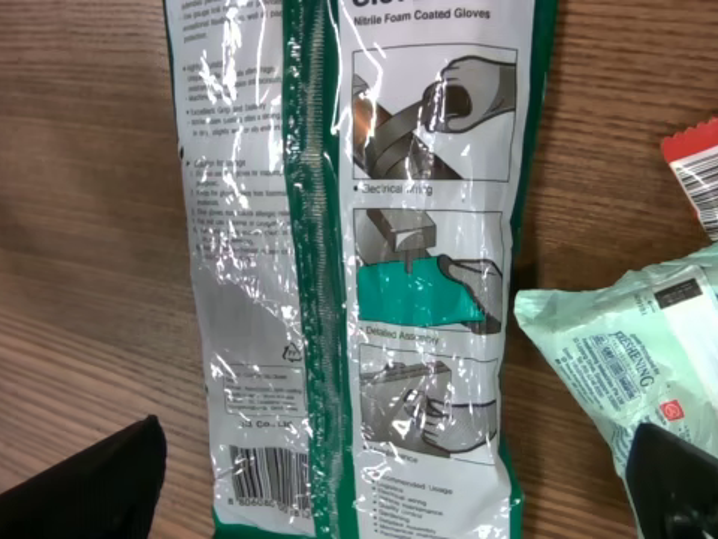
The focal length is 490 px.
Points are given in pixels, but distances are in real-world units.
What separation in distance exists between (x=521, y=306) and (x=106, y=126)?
188 millimetres

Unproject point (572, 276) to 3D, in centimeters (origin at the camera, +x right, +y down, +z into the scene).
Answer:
(7.2, 0.2, 15.9)

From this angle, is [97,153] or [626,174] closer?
[626,174]

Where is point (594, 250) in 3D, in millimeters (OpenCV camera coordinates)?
(78, -6, 154)

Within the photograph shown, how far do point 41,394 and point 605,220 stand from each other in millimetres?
297

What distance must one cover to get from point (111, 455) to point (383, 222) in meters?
0.099

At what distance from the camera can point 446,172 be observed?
0.145m

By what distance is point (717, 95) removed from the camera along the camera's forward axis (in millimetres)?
132

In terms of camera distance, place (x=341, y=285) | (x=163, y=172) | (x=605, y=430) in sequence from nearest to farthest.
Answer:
(x=605, y=430) → (x=341, y=285) → (x=163, y=172)

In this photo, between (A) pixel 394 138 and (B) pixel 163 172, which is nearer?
(A) pixel 394 138

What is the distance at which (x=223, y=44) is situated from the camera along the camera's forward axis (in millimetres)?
170

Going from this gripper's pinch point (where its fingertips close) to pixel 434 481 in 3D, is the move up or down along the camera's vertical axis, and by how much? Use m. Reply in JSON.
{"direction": "down", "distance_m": 0.041}

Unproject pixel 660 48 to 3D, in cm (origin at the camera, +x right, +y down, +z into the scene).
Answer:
(8.9, -6.5, 13.4)

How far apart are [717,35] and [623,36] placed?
0.025 meters

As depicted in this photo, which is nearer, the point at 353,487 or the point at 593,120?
the point at 593,120

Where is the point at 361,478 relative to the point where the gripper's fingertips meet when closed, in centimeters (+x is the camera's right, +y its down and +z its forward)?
(-0.6, 4.3, 8.7)

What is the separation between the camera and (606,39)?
0.139 m

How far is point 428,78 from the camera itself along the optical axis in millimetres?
142

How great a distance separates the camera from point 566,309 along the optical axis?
0.463ft

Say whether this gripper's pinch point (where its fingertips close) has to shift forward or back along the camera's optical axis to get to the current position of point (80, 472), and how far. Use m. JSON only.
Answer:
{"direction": "back", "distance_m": 0.020}

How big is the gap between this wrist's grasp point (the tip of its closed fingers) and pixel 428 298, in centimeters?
6.7

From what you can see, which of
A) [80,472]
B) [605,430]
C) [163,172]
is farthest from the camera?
[163,172]

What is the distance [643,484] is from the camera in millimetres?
86

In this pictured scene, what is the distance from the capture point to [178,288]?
8.78 inches

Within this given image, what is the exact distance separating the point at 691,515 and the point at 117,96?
0.235 metres

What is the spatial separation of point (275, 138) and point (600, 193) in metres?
0.109

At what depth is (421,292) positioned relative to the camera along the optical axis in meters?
0.155
